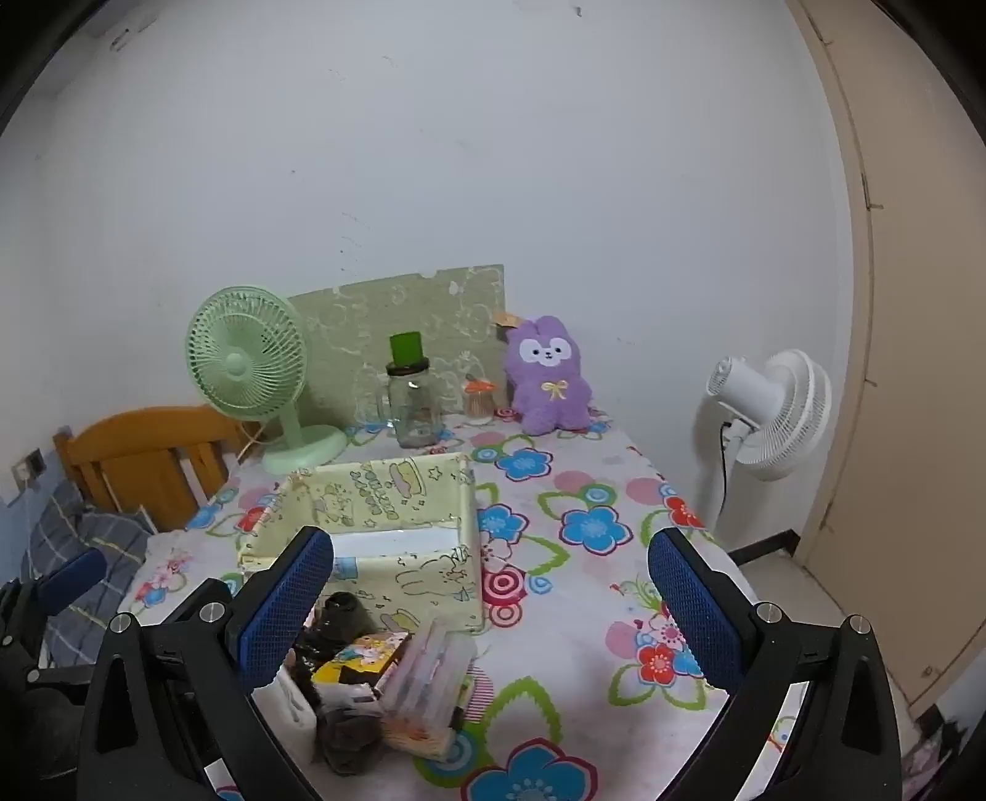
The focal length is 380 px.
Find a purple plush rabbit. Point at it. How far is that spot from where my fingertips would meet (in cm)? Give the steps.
Where the fingertips would meet: at (493, 526), depth: about 12.9 cm
Purple plush rabbit: at (542, 363), depth: about 63.9 cm
Forward = object depth - fingertip depth = 63.9 - 12.9 = 51.0 cm
Right of the fingertips: about 8.8 cm
Down from the fingertips: about -13.7 cm
Straight-line distance = sqrt(forward^2 + right^2 + down^2) = sqrt(51.0^2 + 8.8^2 + (-13.7)^2) = 53.5 cm
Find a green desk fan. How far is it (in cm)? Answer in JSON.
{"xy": [244, 343], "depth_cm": 45.9}
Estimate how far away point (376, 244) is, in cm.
63.8
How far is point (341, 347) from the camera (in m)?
0.71
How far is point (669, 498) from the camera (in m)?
0.43
